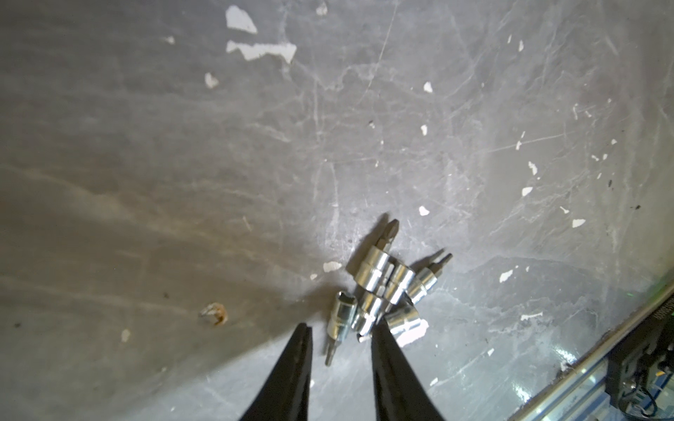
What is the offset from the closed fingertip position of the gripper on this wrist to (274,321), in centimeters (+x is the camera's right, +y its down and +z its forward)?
(-2.9, -0.1, 1.0)

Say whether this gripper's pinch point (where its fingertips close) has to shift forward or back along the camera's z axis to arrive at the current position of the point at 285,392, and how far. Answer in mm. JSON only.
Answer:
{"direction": "back", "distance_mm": 32}

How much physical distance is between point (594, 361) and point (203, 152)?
0.37 metres

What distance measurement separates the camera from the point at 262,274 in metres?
0.10

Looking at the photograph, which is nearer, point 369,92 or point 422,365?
point 369,92

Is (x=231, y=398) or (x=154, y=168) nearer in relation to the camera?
(x=154, y=168)

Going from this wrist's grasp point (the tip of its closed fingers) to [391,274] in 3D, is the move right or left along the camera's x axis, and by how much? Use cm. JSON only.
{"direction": "right", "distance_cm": 2.6}

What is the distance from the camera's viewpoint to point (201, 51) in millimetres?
80

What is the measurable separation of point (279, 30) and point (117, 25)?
49 mm

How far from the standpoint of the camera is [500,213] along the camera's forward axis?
14.6cm

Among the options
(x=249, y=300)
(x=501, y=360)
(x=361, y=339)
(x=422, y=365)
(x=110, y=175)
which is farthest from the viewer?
(x=501, y=360)

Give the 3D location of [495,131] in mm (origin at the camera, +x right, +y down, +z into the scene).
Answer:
(88, -38, 132)

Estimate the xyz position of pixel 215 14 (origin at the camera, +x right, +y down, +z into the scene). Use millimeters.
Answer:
(-42, -60, 79)

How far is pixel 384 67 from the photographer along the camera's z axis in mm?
103

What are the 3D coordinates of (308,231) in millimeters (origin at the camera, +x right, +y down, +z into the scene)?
(-14, 11, 104)

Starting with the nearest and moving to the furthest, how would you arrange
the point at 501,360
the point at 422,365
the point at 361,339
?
the point at 361,339
the point at 422,365
the point at 501,360

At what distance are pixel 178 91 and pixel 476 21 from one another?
136 mm

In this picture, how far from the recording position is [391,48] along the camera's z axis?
0.10 metres

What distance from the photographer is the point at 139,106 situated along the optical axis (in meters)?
0.08

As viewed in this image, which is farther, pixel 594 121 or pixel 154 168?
pixel 594 121

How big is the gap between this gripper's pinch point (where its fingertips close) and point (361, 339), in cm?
3.1

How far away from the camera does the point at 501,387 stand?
7.14 inches

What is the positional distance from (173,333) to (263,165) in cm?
7.1

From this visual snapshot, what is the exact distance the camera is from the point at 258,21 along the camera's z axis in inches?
3.30

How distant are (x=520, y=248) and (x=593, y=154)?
8.9 cm

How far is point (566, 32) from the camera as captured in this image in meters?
0.14

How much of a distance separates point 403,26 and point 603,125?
0.18 meters
